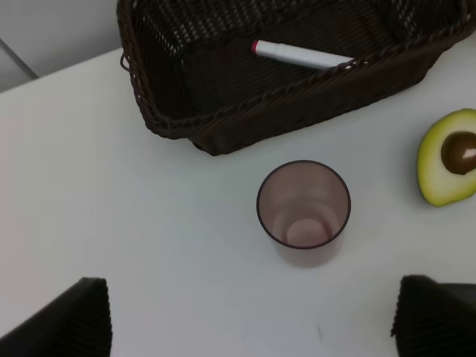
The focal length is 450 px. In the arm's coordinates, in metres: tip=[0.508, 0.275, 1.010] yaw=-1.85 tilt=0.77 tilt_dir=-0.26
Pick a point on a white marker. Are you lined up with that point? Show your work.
White marker: at (302, 54)
Where the gripper would land if lowered vertically: (253, 336)
Offset right in the image ≈ 0.056 m
Offset up in the image ≈ 0.279 m
Image right, in the arm's axes = (cos(yaw), sin(yaw)) = (cos(-1.85), sin(-1.85)) = (-0.276, -0.961)
Image up, in the arm's axes = (-sin(yaw), cos(yaw)) = (0.961, -0.276)
Move = offset right × image right + offset up × image up = 0.056 × (-0.276, -0.961) + 0.279 × (0.961, -0.276) = (0.253, -0.131) m
Goal = tip + move = (0.508, 0.275) + (0.253, -0.131) = (0.761, 0.144) m
Length of the move = √(0.253² + (-0.131)²) = 0.285 m
Lined up (within 0.02 m)? 0.285 ≥ 0.02, so no
